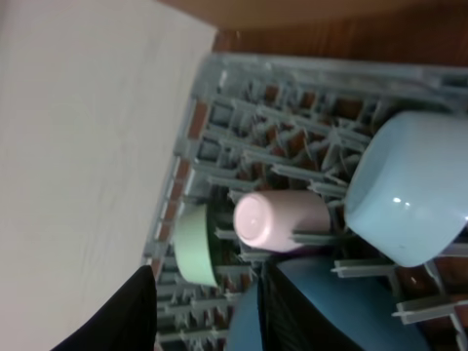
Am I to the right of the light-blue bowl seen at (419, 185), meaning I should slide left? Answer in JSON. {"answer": false}
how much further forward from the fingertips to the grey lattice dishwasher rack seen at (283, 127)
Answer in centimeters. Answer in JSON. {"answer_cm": 35.1}
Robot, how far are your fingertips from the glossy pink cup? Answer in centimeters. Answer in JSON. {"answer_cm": 23.0}
